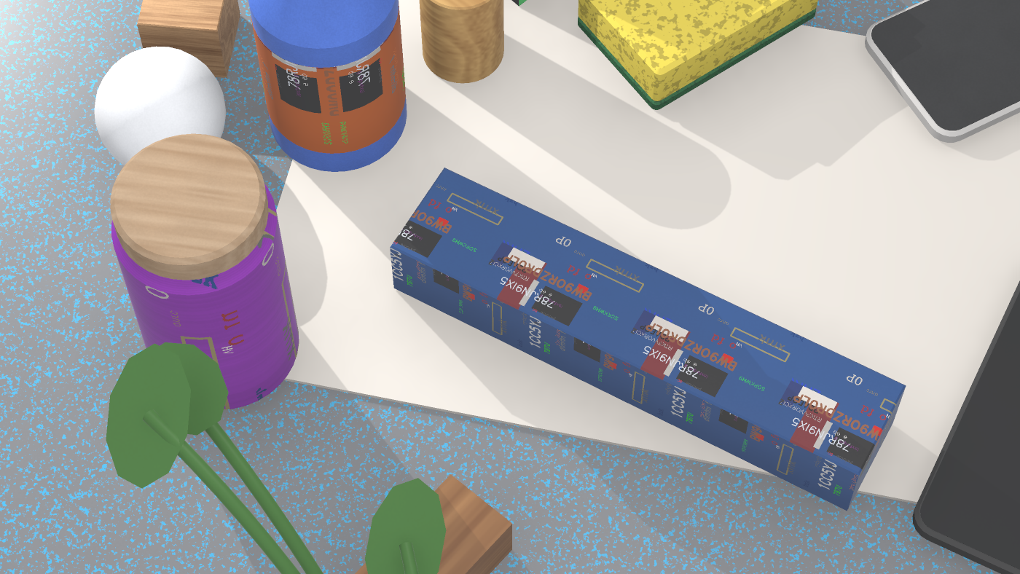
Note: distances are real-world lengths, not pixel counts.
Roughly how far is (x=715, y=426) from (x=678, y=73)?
0.17 m

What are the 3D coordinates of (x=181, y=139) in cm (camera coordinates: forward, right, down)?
(80.9, -12.5, -5.6)

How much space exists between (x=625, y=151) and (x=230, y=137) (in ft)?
0.58

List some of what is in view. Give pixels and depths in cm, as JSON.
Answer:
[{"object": "box", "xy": [646, 337], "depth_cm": 86.5}, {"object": "block", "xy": [192, 29], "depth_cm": 94.5}]

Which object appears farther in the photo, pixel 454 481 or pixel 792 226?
pixel 792 226

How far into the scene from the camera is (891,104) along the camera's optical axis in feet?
3.17

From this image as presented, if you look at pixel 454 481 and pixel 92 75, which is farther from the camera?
pixel 92 75

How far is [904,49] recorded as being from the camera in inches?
38.20

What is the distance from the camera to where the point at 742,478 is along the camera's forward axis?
876 mm

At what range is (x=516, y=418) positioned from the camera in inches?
34.93

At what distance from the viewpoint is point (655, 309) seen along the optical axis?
872 millimetres

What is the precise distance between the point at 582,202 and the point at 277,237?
6.77 inches

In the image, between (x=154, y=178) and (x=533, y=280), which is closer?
(x=154, y=178)

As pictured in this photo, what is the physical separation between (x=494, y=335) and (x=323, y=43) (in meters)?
0.14

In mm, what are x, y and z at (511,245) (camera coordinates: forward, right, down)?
(887, 1, -17)

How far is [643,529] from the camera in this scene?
2.837 ft

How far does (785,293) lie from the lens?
3.008 feet

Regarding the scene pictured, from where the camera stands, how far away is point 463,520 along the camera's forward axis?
2.749 feet
